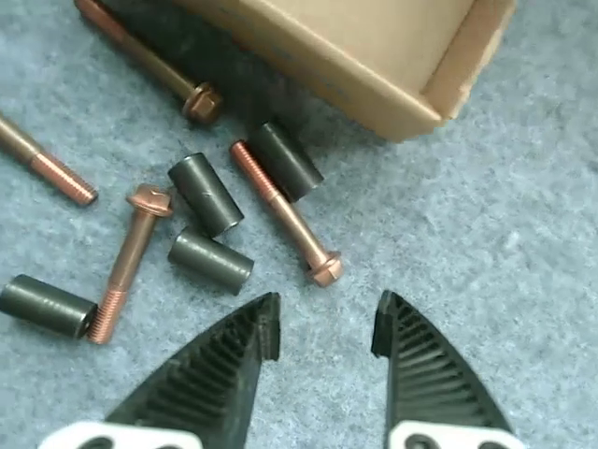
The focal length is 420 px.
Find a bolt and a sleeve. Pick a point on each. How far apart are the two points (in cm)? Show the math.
Bolt: pixel (285, 213), depth ~ 18.7 cm
Sleeve: pixel (285, 159), depth ~ 18.0 cm
Gap in the image plane ~ 2.3 cm
Depth gap = 18.7 - 18.0 = 0.7 cm
Straight-line distance = sqrt(gap in the image plane**2 + depth gap**2) = sqrt(2.3**2 + 0.7**2) = 2.4 cm
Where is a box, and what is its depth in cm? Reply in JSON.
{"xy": [375, 48], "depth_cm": 19.4}
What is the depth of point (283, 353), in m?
0.201
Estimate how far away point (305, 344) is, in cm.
20.2
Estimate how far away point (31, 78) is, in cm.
18.2
